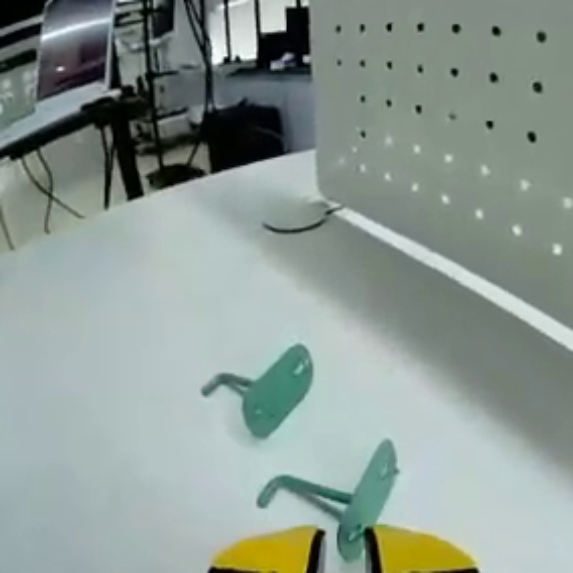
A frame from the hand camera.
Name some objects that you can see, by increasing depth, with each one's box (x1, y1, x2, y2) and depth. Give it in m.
1. green metal hook: [256, 440, 399, 561]; 0.131 m
2. green metal hook: [202, 345, 313, 438]; 0.167 m

